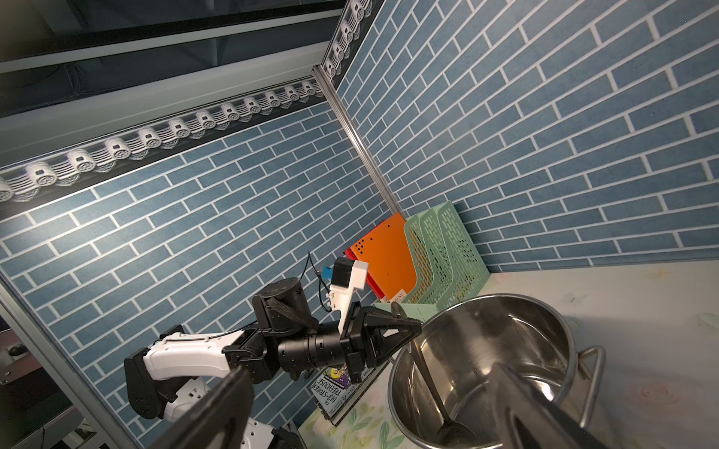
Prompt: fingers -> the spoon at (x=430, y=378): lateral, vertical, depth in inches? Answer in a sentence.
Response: 4 inches to the right, 12 inches down and 8 inches forward to get there.

